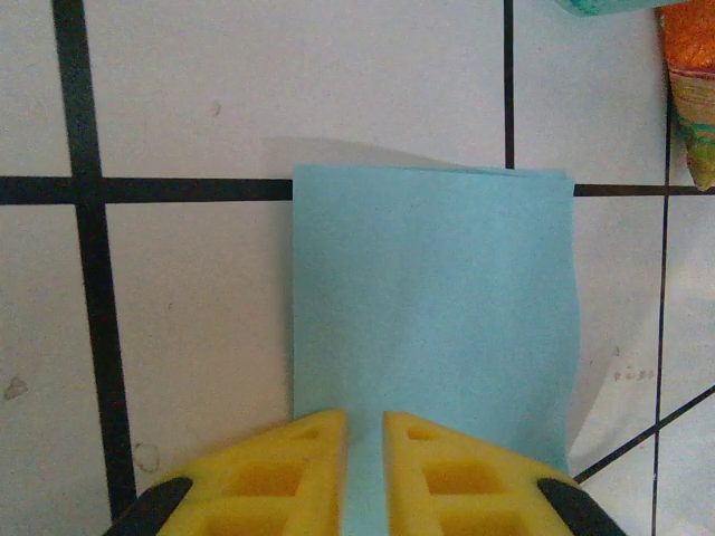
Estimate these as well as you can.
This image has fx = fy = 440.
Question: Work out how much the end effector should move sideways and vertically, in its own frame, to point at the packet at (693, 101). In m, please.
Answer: 0.122 to the right, 0.057 up

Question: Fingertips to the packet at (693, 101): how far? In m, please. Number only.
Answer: 0.169

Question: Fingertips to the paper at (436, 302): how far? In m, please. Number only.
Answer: 0.035

